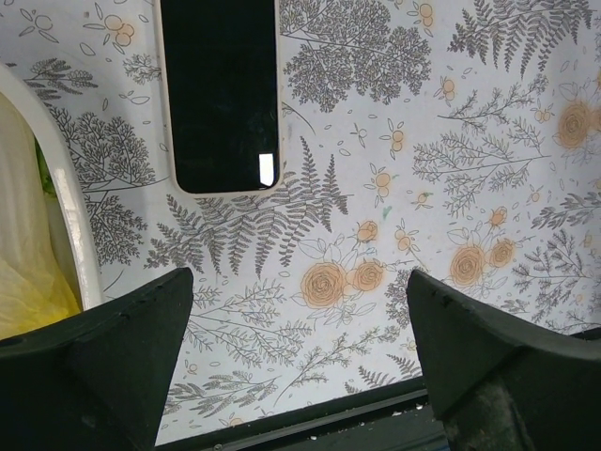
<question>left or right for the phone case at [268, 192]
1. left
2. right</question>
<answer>1</answer>
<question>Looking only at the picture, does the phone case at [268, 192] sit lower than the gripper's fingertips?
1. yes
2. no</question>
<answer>2</answer>
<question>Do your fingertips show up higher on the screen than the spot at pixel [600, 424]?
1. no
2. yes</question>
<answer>2</answer>
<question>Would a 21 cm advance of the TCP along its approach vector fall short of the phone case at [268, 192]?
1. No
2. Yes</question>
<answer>1</answer>
